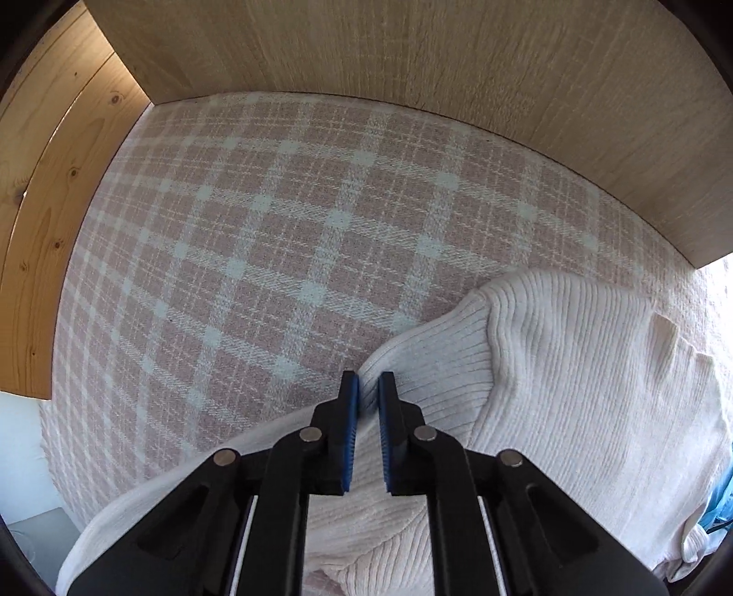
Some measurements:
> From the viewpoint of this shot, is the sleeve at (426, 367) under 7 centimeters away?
No
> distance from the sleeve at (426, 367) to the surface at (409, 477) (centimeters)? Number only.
6.4
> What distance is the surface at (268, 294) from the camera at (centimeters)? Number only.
14.5
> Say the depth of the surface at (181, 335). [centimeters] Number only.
14.8
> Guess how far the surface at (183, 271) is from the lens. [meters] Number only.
0.153
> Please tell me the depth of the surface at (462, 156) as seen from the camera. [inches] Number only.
5.7
